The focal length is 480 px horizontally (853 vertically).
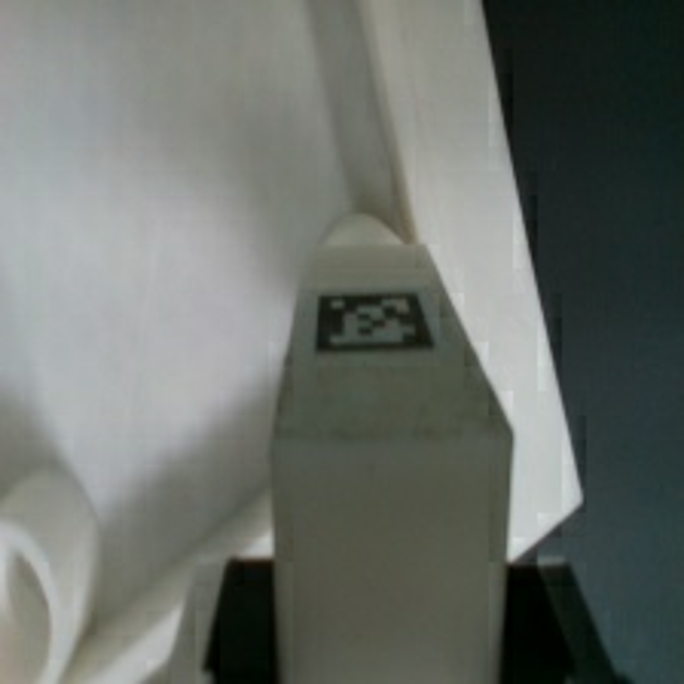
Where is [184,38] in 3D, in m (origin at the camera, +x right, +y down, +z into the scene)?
(-0.050, -0.051, 0.148)

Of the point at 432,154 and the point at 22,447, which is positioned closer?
the point at 432,154

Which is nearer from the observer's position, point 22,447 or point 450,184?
point 450,184

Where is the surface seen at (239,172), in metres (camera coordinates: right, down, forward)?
(-0.034, -0.029, 0.152)

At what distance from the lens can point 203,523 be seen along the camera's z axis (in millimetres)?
163

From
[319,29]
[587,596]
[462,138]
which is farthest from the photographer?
[587,596]

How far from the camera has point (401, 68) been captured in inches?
4.92

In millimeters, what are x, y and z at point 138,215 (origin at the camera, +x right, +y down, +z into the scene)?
(-65, -21, 152)

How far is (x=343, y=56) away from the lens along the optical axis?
149 millimetres

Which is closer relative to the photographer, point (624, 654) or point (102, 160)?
point (102, 160)

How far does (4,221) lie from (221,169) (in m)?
0.069

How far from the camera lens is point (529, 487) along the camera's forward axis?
13.6 cm

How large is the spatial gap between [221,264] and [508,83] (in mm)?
97

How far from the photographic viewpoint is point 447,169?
0.418ft

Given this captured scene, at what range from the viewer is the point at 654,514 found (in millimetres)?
168

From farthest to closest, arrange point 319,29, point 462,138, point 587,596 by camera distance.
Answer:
1. point 587,596
2. point 319,29
3. point 462,138

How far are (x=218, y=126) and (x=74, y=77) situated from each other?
0.145 feet

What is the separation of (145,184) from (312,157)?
53mm

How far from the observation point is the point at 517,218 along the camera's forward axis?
0.424 ft

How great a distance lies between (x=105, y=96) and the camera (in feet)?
0.489

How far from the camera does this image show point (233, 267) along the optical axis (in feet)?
0.507

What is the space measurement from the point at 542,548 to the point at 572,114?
0.082 meters

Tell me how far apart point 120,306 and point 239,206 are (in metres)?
0.042
